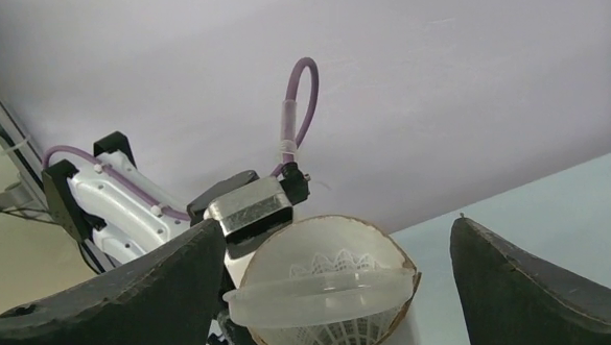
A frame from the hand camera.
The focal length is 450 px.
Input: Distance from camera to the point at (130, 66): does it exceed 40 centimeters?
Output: yes
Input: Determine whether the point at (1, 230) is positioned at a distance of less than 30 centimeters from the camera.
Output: no
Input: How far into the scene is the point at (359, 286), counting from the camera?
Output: 15.9 centimeters
